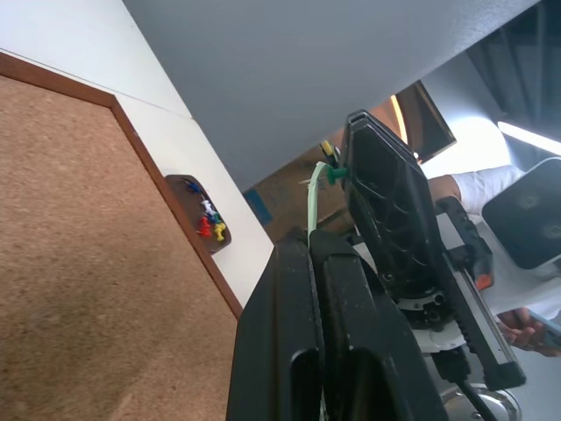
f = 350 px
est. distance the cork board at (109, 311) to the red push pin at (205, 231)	16.8 cm.
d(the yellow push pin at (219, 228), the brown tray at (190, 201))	4.3 cm.
